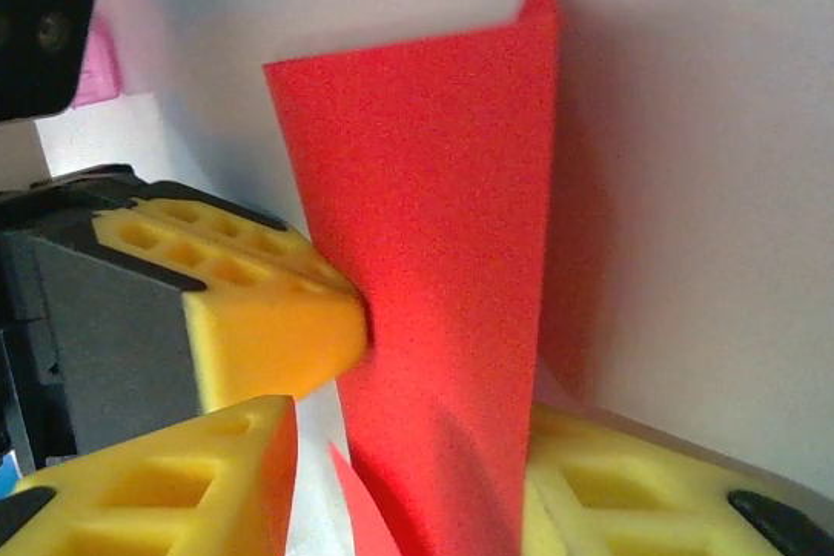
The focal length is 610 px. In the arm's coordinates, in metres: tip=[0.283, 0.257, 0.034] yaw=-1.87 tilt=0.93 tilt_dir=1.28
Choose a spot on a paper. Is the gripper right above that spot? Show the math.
Paper: pixel (430, 238)
Going straight down, the gripper lands at: (459, 385)
Offset right in the image: about -0.011 m
Offset up in the image: about 0.023 m
Image right, in the arm's axes = (cos(yaw), sin(yaw)) = (cos(-1.87), sin(-1.87)) = (-0.295, -0.956)
Image up, in the arm's axes = (-sin(yaw), cos(yaw)) = (0.956, -0.295)
Move = offset right * image right + offset up * image up = -0.011 * (-0.295, -0.956) + 0.023 * (0.956, -0.295) = (0.025, 0.004) m
Goal = tip + move = (0.283, 0.257) + (0.025, 0.004) = (0.308, 0.261) m
Length of the move = sqrt(0.025^2 + 0.004^2) = 0.025 m
Lined up (within 0.02 m)? 0.025 >= 0.02, so no
